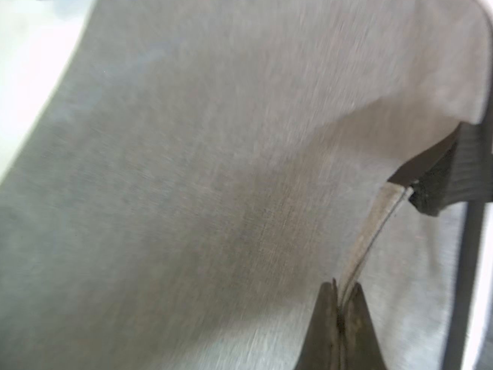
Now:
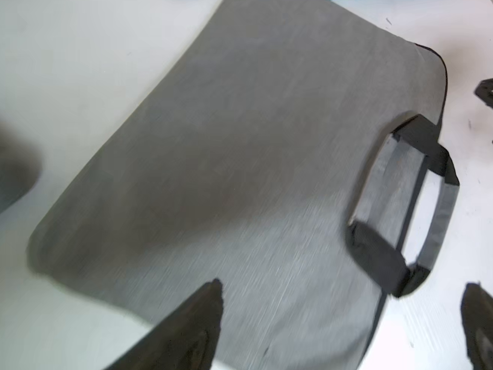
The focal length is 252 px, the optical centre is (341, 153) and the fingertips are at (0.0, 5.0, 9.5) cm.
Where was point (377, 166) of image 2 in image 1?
[375, 245]
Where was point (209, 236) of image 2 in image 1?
out of view
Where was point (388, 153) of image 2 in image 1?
[391, 216]
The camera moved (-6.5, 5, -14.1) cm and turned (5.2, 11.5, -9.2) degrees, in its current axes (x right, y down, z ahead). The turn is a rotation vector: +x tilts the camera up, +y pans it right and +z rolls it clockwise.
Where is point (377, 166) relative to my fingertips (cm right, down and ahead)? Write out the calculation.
Match in image 1: (375, 245)
Lens distortion: small
Corrected for the turn = (375, 245) rotated by (-5.2, -11.5, 9.2) degrees = (307, 272)
Shift in y = 272 - 166 = 106 px
Pixels from centre = 272 - 153 = 119 px
Depth = (focal length · move down - pixels from centre · move ahead) / shift = (252 · 5 - 119 · (-14.1)) / 106 = (1260 - (-1677.9)) / 106 = 2937.9 / 106 = 27.7 cm
Right of the camera = (x - centre x) · depth / focal length = (377 - 341) · 27.7 / 252 = 4.0 cm
Down from the camera = (y - centre y) · depth / focal length = (166 - 153) · 27.7 / 252 = 1.4 cm
From the fingertips = (right, down, depth) - fingertips = (4.0, 1.4, 27.7) - (0.0, 5.0, 9.5) = (4.0, -3.6, 18.2) cm
Between the fingers? no
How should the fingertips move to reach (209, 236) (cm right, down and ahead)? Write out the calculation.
Match in image 1: out of view, so can't triangulate
Depth by eye ≈ 23.1 cm
Right of the camera ≈ -12.1 cm
Down from the camera ≈ 7.1 cm
From the fingertips = (right, down, depth) - fingertips = (-12.1, 7.1, 23.1) - (0.0, 5.0, 9.5) = (-12.1, 2.1, 13.6) cm
Between the fingers? no
